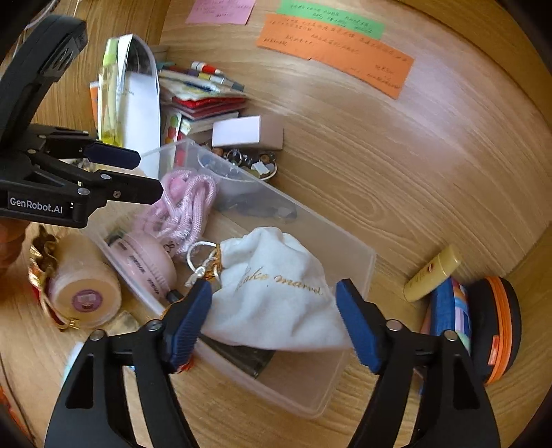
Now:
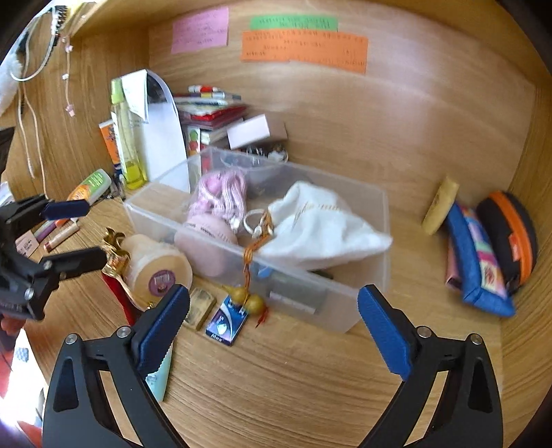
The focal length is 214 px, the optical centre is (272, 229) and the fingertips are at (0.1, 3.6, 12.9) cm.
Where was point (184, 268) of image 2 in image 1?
[112, 292]
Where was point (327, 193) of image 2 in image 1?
[294, 258]
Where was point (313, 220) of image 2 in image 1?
[261, 297]
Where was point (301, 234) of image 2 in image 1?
[240, 311]
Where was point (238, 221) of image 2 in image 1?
[187, 244]
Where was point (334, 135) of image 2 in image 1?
[337, 160]
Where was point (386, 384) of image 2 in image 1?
out of view
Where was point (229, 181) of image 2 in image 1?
[196, 187]
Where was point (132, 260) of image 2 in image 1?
[57, 273]
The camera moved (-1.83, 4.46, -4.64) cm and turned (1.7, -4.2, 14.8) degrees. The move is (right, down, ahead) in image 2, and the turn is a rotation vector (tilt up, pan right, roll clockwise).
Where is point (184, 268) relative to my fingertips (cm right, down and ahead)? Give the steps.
Match in image 1: (112, 292)
Lens distortion: too large to triangulate
Estimated depth ≈ 17.5 cm
Right of the camera ≈ -7.8 cm
Down from the camera ≈ 3.5 cm
From the fingertips = (right, down, depth) - fingertips = (-7.8, 3.5, 17.5) - (0.1, 3.6, 12.9) = (-7.9, -0.1, 4.6) cm
Between the fingers? no
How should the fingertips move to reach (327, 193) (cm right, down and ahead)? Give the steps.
Match in image 1: (294, 258)
Lens distortion: small
Corrected for the turn = (294, 258) rotated by (-1.7, 4.2, -14.8) degrees = (318, 256)
Parallax in y = 256 - 193 = 63 px
Pixels from centre = 256 - 229 = 27 px
Depth = (focal length × move down - pixels from centre × move ahead) / parallax = (214 × 4.46 - 27 × (-4.64)) / 63 = (954.44 - (-125.28)) / 63 = 1079.72 / 63 = 17.1 cm
Right of the camera = (x - centre x) × depth / focal length = (327 - 272) × 17.1 / 214 = 4.4 cm
Down from the camera = (y - centre y) × depth / focal length = (193 - 229) × 17.1 / 214 = -2.9 cm
From the fingertips = (right, down, depth) - fingertips = (4.4, -2.9, 17.1) - (0.1, 3.6, 12.9) = (4.3, -6.5, 4.2) cm
Between the fingers? no
